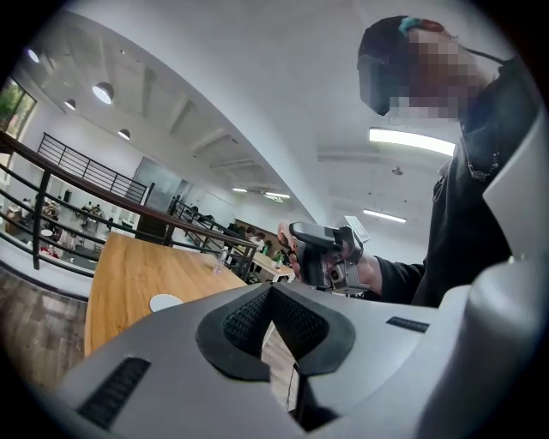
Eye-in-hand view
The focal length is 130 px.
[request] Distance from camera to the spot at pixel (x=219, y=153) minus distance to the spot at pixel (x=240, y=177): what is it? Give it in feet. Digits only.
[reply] -3.9
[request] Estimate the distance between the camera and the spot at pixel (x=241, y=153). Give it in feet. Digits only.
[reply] 13.1
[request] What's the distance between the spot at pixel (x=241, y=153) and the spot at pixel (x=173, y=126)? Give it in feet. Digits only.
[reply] 9.3
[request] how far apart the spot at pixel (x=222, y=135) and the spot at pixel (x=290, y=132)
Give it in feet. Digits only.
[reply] 8.2
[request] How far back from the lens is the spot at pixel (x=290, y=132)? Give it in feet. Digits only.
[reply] 6.1
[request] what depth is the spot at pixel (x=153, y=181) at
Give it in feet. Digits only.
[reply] 15.3
